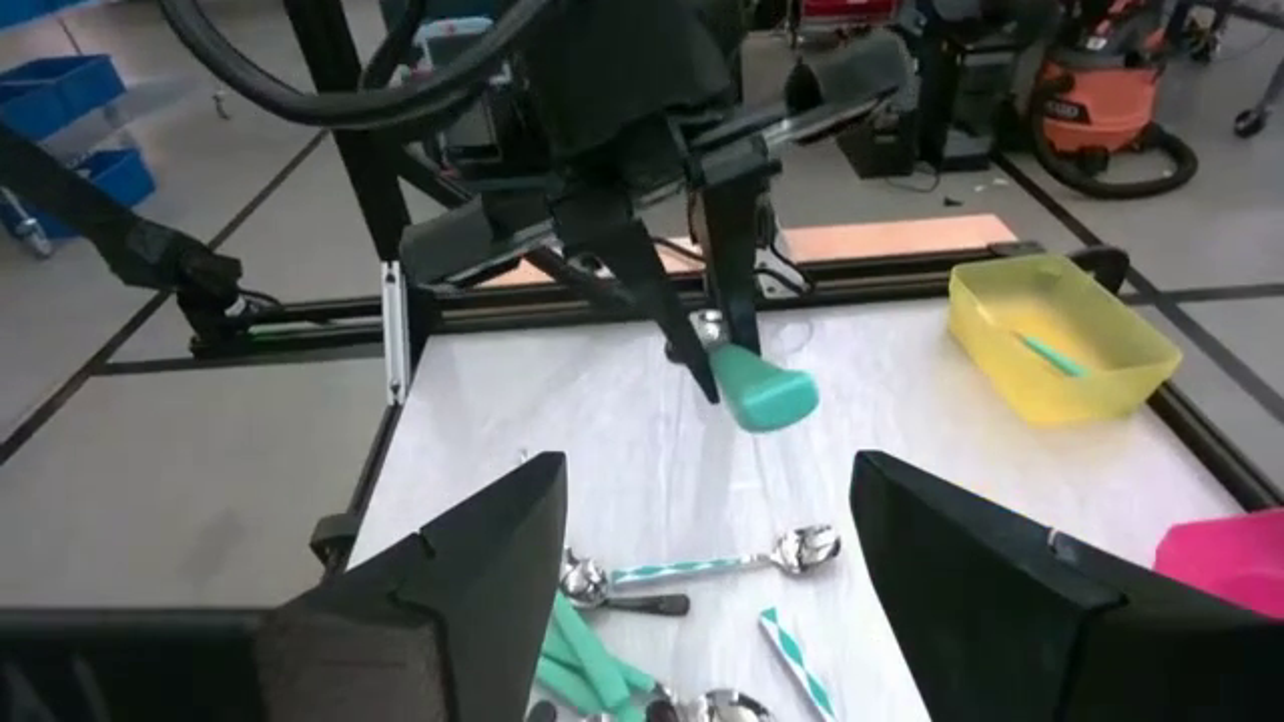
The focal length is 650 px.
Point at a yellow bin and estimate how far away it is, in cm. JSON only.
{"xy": [1028, 301], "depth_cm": 69.5}
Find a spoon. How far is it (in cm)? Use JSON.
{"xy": [809, 544], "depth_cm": 49.2}
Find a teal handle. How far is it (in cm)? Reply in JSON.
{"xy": [769, 392], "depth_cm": 15.3}
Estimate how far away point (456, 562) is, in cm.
6.7
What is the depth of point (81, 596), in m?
1.48
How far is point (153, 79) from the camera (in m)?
3.98
